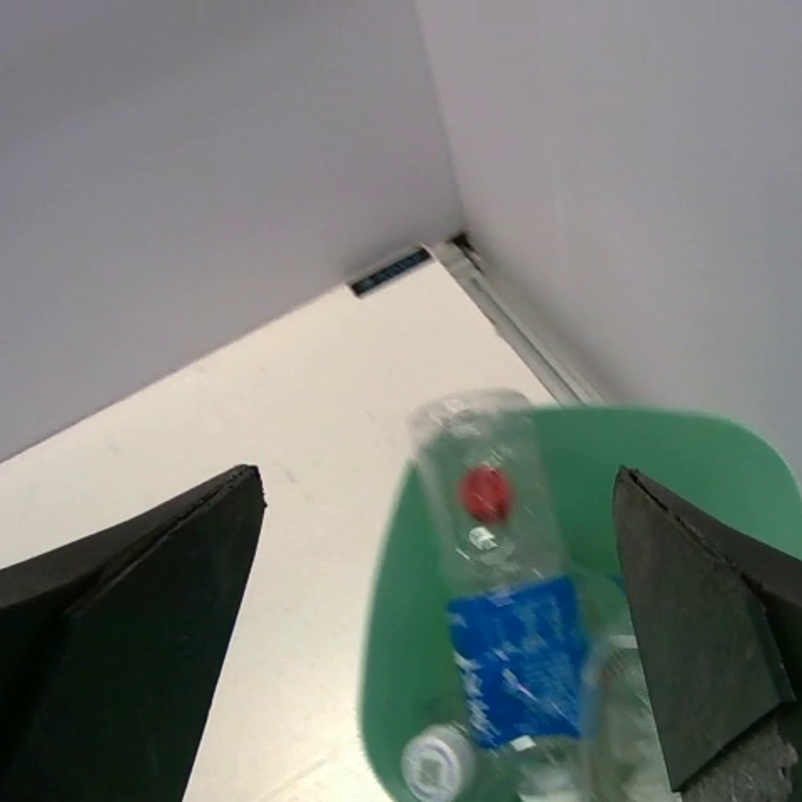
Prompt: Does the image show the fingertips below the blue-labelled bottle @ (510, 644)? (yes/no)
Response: no

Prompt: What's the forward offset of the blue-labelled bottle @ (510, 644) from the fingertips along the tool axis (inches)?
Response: about 0.9 in

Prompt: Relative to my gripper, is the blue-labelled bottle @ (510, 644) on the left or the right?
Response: right

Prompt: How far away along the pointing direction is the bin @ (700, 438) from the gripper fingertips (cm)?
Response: about 13.0 cm

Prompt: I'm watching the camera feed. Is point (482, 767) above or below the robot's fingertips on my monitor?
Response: below

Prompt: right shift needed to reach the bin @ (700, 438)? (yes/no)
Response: yes

